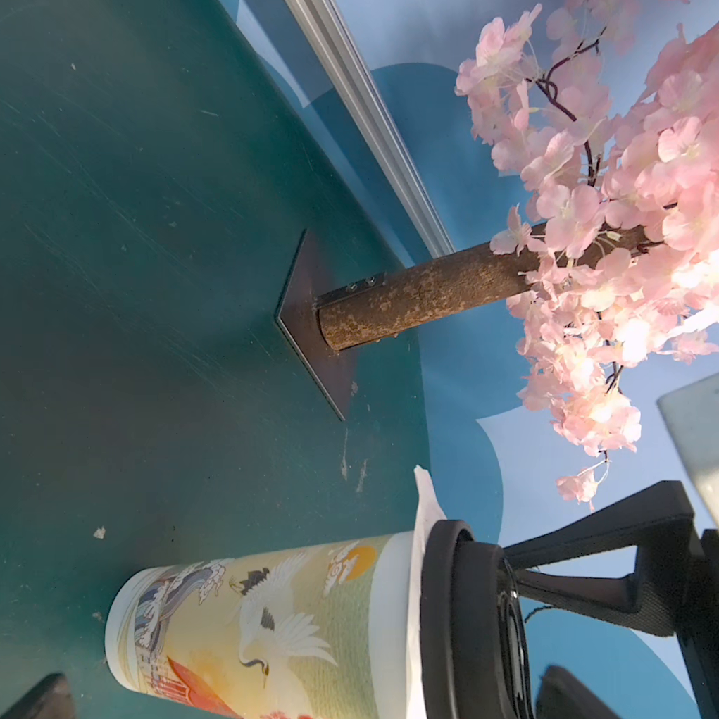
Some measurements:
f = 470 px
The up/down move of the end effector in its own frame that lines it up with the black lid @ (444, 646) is 43 mm down.
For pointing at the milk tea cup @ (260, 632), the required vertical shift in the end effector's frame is down.
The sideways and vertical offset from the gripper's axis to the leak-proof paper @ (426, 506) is 45 mm to the right and 31 mm down.
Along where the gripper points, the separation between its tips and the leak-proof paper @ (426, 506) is 82 mm.
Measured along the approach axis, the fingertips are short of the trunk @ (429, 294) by 357 mm.
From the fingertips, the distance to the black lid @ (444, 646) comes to 70 mm.
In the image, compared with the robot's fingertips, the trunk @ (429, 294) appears higher.
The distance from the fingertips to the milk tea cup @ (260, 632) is 98 mm.
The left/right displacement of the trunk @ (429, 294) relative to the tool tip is 110 mm to the right.
